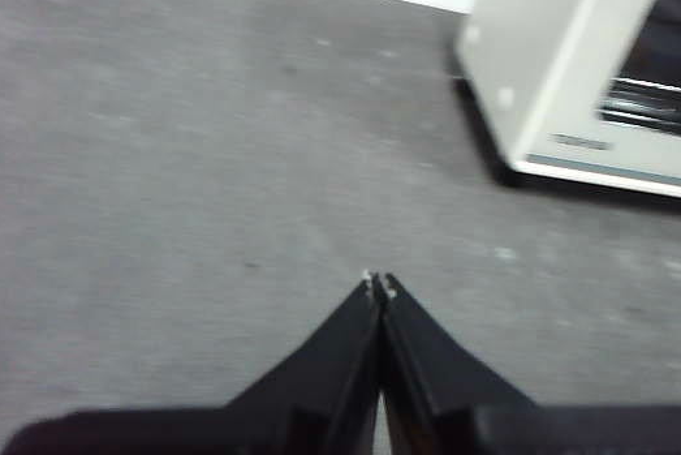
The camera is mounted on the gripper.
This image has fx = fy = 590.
What's the left-right and up-down distance between where the gripper is pointing and the oven seen at [643, 56]? A rough figure will do.
Answer: 155 millimeters to the right, 13 millimeters up
Quick one: depth of the oven seen at [643, 56]? A rough figure will do.
Answer: 351 millimeters
